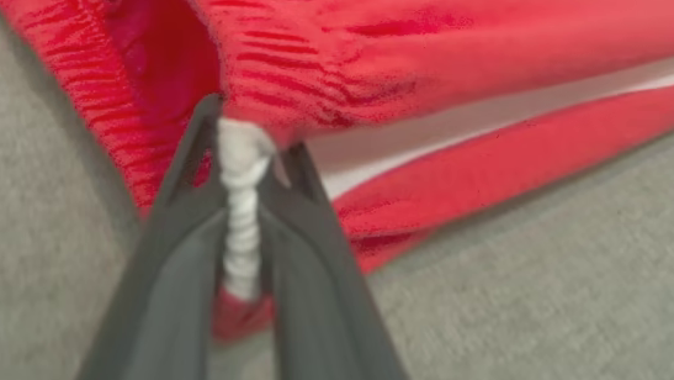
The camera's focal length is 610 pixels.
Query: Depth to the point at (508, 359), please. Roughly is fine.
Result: 14cm.
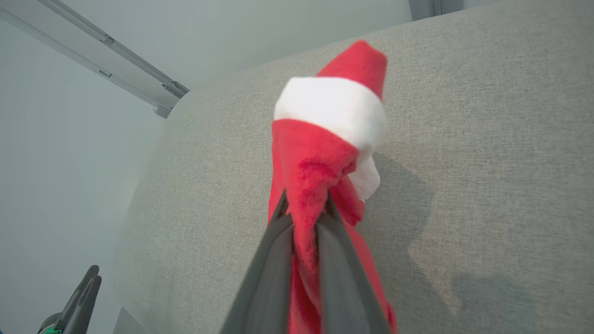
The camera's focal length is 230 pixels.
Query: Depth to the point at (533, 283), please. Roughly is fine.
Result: 14cm.
